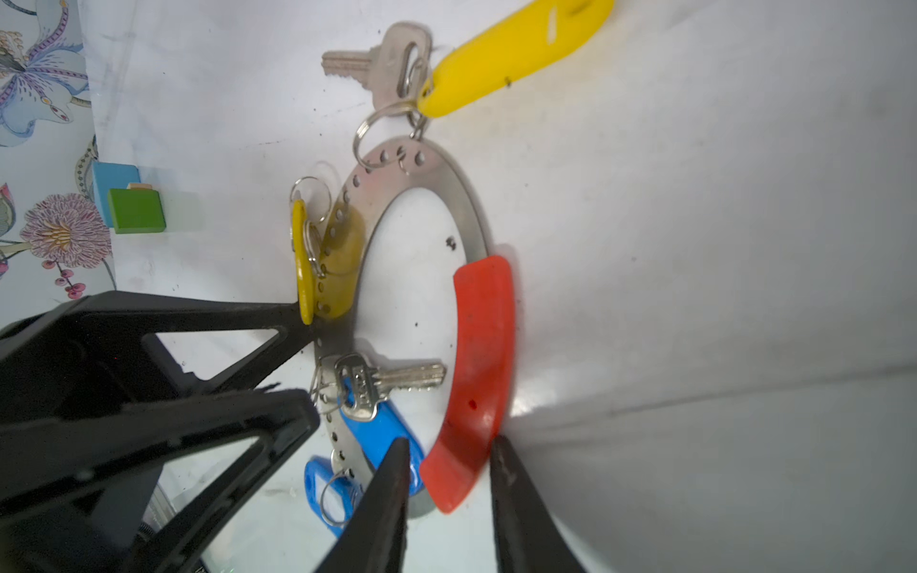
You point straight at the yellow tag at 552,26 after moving 2.5 cm right and 10.1 cm up.
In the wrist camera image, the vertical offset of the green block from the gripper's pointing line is 1.6 cm up.
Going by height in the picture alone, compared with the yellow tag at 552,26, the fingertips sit lower.
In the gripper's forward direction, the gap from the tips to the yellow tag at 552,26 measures 2.5 cm.
